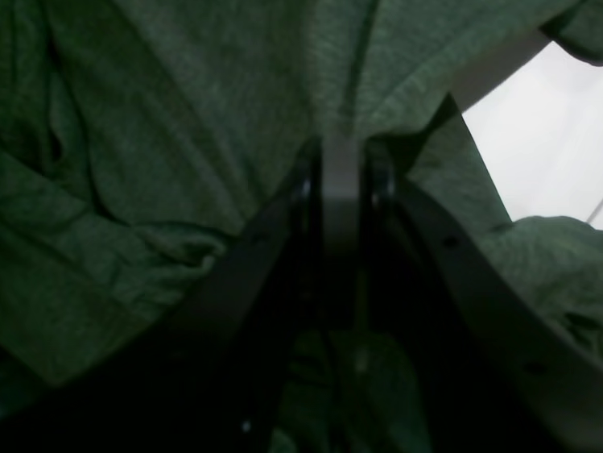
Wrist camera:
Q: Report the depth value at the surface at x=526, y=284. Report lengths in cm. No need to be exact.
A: About 13 cm.
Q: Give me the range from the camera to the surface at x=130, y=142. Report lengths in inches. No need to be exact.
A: Estimated at 8 in.
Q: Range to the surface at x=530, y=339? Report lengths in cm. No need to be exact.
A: Its depth is about 6 cm.
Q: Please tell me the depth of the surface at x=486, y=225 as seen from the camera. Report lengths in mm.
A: Roughly 151 mm from the viewpoint.
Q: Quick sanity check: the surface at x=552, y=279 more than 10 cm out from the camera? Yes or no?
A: Yes.
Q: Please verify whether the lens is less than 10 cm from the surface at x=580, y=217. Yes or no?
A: No.
